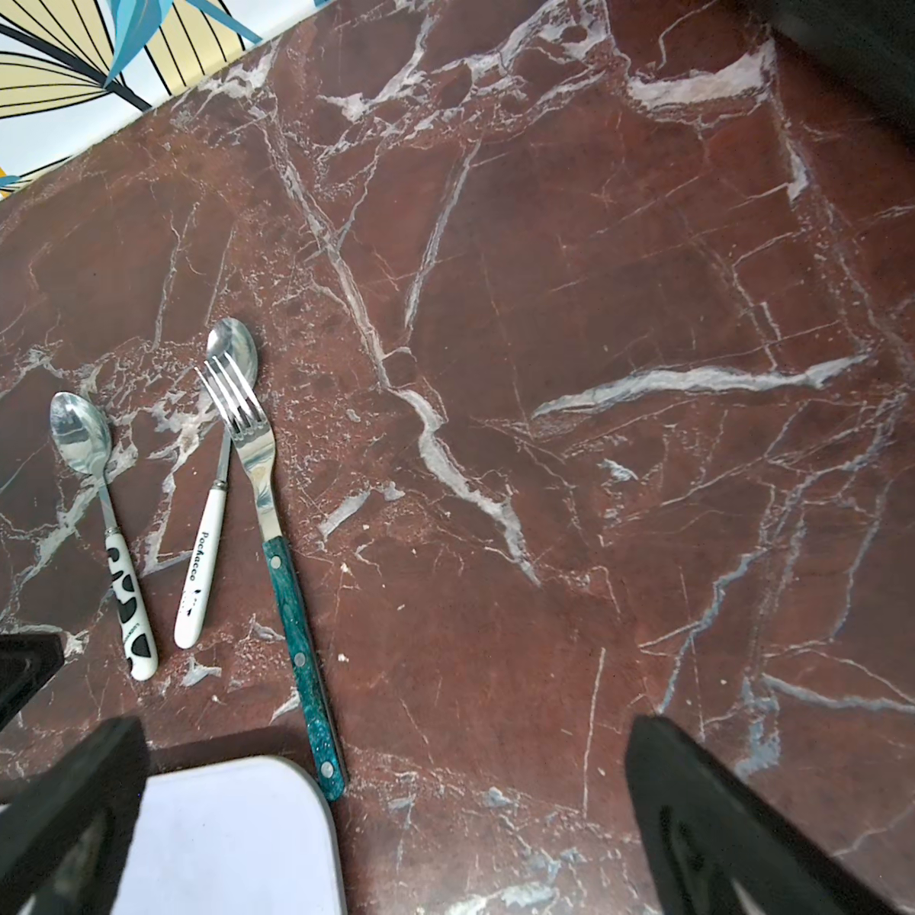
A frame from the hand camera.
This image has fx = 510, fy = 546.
**Question:** For the quickest grab of the cow-pattern handle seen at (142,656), should the gripper parked at the right or left edge of the picture be used? Format: JSON
**Answer:** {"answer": "left"}

**Question:** Suppose you trimmed away the left half of the picture. Would most of the cow-pattern handle remain? Format: JSON
**Answer:** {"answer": "no"}

